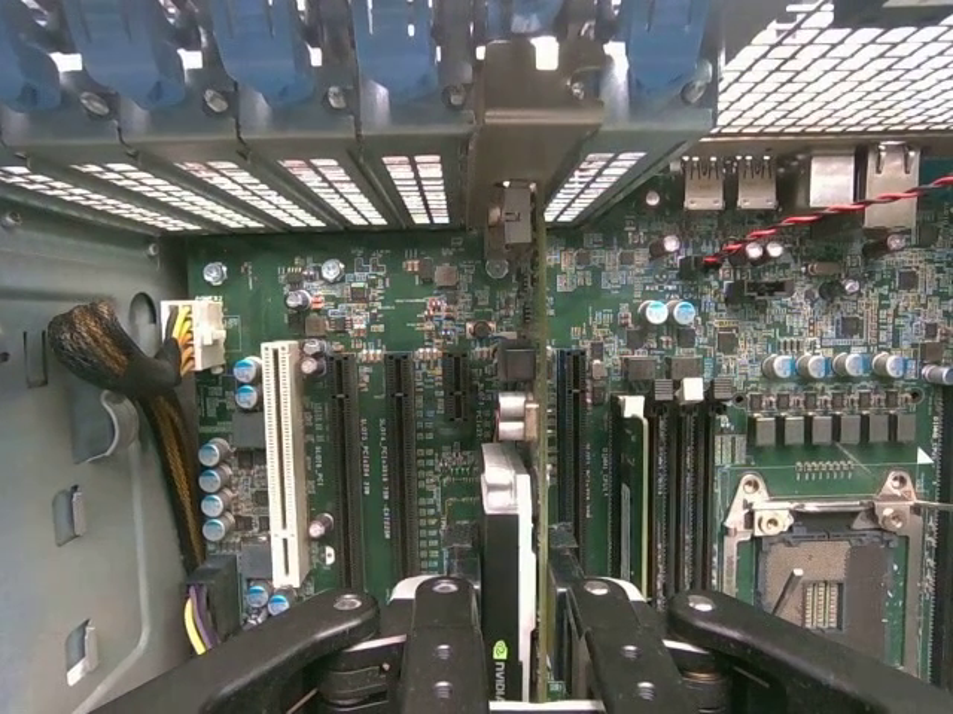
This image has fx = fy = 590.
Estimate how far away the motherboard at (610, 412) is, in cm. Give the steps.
True size ~ 27.4 cm
Endpoints: (197, 381), (938, 437)
Size in the image = sqrt((938 - 197)**2 + (437 - 381)**2) = 743 px
Depth = focal length * true size / size in the image = 590 * 27.4 / 743 = 21.8 cm
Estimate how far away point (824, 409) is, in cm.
21.4
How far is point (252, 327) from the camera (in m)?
0.21
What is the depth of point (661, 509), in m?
0.21
